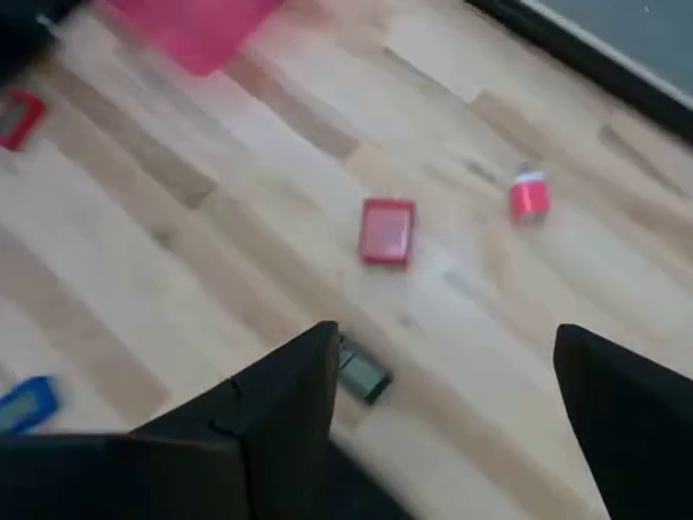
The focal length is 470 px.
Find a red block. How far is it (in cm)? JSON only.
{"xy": [386, 230], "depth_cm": 41.5}
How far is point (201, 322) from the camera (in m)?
0.437
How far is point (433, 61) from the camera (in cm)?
48.6
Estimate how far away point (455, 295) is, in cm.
42.6
